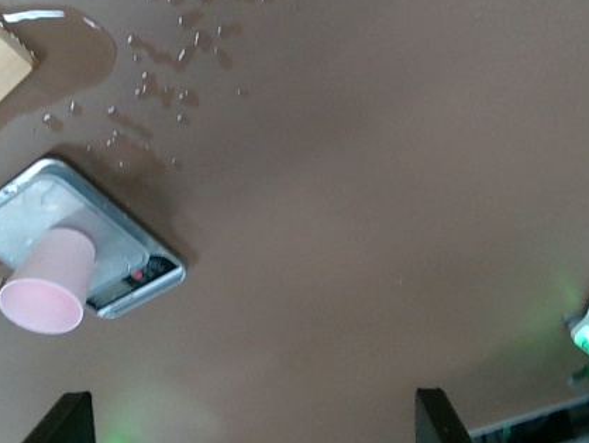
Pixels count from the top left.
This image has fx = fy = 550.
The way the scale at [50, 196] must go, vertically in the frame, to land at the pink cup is down.
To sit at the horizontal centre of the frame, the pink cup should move right.
